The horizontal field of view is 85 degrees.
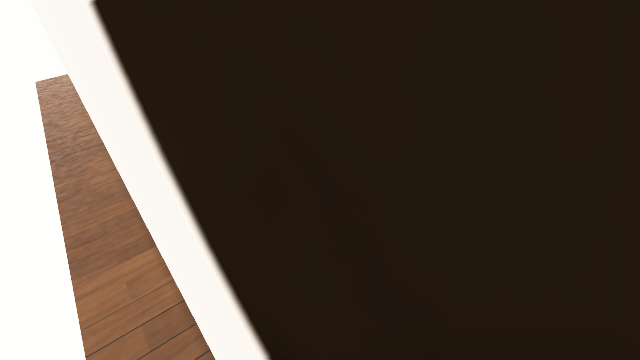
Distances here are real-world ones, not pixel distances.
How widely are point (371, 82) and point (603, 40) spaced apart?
0.323 feet

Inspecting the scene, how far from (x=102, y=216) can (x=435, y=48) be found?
2.28 m

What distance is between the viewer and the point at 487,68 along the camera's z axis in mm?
128

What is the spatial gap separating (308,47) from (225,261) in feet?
2.51

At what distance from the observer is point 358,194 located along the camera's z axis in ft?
0.78

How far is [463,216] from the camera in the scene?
0.550 ft

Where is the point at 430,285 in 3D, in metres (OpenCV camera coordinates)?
(0.067, 0.064, 0.213)

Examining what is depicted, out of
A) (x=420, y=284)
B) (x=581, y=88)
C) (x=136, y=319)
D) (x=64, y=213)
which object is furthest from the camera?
(x=64, y=213)

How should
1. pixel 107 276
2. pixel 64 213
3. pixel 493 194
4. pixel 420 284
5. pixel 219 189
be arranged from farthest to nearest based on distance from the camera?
pixel 64 213, pixel 107 276, pixel 219 189, pixel 420 284, pixel 493 194

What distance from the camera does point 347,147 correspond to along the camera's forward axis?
0.733 ft

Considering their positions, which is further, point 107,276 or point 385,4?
point 107,276

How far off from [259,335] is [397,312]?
789 mm

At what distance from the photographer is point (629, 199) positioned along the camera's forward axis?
0.357 feet

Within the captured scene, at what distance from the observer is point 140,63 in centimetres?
69.2

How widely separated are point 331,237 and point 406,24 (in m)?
0.19

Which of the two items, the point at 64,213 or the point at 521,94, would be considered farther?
the point at 64,213

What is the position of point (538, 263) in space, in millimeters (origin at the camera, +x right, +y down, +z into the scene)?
(90, 34, 145)

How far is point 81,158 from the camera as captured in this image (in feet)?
8.65

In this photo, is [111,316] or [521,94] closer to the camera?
[521,94]

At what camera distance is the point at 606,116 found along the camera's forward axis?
10.5 cm

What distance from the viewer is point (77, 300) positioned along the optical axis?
152.8 centimetres

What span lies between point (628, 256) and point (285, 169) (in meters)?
0.25

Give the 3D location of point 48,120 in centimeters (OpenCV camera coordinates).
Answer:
(-258.7, -56.7, 336.1)
